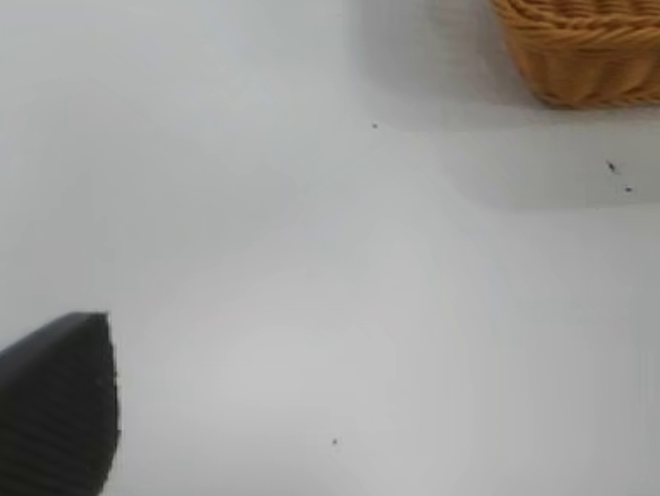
**camera to the spot at pixel (144,376) distance pls**
About 39.7 cm.

**Judging from the image, how far is the spot at pixel (14,212) from the spot at pixel (237,5)?**
About 18.3 cm.

**What's the depth of the spot at pixel (132,244) in this frame?**
About 43.7 cm.

**In three-dimensional space, how far apart are the spot at pixel (466,124) and the spot at pixel (132,244)?**
About 18.4 cm.

